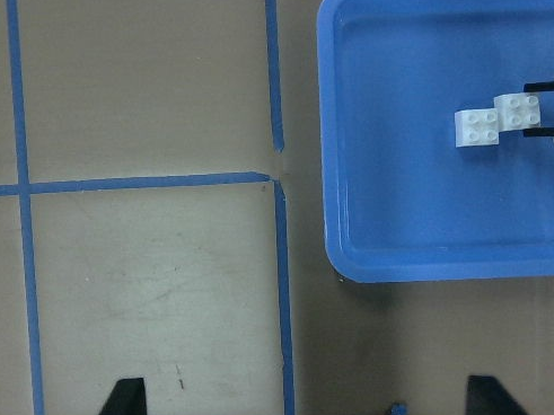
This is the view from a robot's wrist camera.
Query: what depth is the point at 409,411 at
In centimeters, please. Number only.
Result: 50.9
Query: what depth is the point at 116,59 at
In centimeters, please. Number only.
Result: 48.7
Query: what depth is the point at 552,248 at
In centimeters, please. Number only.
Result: 48.9
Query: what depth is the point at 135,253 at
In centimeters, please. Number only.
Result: 50.0
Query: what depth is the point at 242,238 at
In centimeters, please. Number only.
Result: 49.9
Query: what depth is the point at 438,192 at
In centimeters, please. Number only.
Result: 49.1
